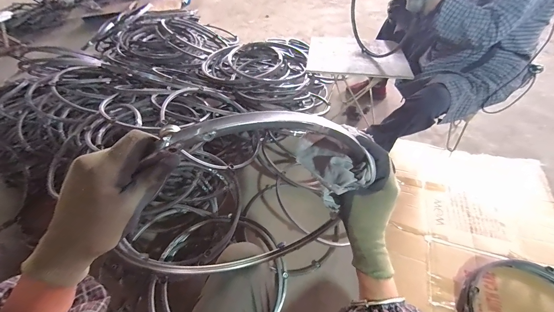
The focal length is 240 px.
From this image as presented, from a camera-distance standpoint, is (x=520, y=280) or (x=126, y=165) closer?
(x=126, y=165)

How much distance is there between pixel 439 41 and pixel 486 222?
817mm

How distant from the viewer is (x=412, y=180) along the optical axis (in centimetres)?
116.0

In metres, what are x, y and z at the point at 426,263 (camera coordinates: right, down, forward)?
(0.557, 0.402, 0.902)

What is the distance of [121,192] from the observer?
21.9 centimetres

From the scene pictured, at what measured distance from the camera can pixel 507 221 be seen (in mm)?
1055

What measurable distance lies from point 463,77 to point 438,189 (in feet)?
1.616

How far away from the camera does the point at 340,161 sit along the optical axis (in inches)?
13.55

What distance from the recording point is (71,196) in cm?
22.2

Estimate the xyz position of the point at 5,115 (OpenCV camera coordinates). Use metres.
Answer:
(-1.397, -0.206, 1.247)

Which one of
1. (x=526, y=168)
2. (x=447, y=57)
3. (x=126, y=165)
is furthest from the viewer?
(x=526, y=168)

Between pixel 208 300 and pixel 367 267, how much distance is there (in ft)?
1.075

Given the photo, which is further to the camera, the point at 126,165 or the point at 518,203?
the point at 518,203

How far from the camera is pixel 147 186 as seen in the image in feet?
0.756

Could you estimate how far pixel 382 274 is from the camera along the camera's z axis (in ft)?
1.010

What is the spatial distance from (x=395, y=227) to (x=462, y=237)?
0.935 ft

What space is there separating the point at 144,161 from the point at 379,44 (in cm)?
139.6

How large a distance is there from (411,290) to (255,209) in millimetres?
658

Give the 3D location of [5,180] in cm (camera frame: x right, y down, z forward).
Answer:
(-142.4, 12.7, 127.0)

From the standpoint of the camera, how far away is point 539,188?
42.20 inches

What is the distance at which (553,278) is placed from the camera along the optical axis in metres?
0.813

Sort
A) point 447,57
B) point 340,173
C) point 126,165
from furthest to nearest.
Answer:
point 447,57 > point 340,173 > point 126,165

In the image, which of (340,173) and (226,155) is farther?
(226,155)
